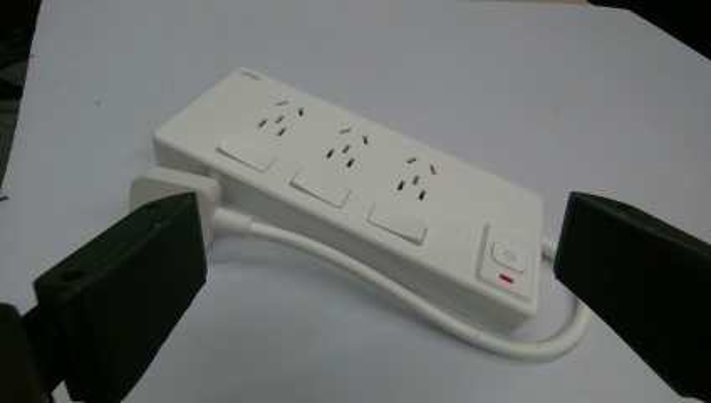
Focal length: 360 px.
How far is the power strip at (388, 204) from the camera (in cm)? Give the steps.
True span ~ 20.7 cm
Endpoints: (183, 110), (537, 272)
Span in pixels = sqrt((537 - 183)**2 + (272 - 110)**2) = 389 px
Distance from the camera = focal length * true span / span in pixels = 360 * 20.7 / 389 = 19.2 cm
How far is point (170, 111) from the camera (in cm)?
23.2
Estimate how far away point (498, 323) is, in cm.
17.7
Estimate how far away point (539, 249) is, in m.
0.192
